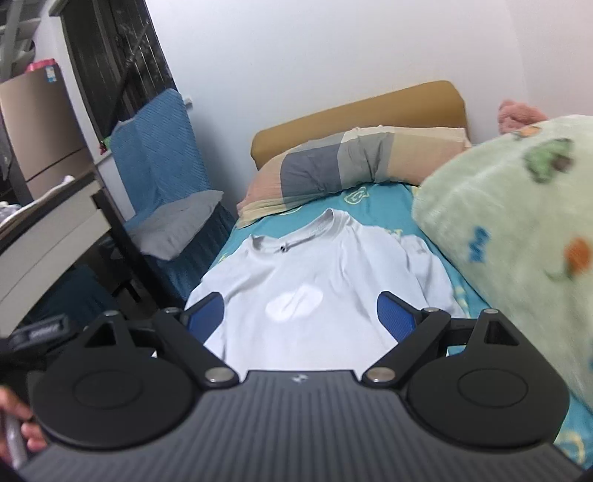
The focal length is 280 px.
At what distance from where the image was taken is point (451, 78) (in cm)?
80.8

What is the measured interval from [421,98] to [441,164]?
382mm

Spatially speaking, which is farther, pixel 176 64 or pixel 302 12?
pixel 176 64

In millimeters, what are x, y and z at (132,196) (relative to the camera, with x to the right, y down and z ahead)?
(-968, -188, 1362)

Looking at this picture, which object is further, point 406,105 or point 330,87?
point 330,87

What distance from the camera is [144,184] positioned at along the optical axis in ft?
4.078

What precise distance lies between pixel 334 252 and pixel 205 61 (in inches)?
41.16

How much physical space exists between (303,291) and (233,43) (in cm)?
104.3

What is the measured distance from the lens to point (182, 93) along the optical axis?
3.592 feet

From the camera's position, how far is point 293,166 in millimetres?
727

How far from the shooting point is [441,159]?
0.586 meters

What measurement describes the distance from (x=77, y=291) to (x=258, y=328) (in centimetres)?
95.1

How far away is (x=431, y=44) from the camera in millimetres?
761

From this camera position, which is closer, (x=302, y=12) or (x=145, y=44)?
(x=302, y=12)

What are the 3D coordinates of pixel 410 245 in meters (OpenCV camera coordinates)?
(0.181, 0.026, 0.431)

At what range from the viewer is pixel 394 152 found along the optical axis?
63.1 centimetres

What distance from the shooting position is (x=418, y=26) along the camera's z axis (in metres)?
0.735

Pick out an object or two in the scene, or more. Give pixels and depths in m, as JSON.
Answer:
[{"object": "shirt", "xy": [314, 282], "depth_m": 0.432}, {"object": "bed", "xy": [382, 199], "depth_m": 0.615}, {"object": "pillow", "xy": [351, 163], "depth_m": 0.674}, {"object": "chair", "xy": [158, 155], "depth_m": 1.087}, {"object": "green blanket", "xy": [519, 230], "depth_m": 0.245}]
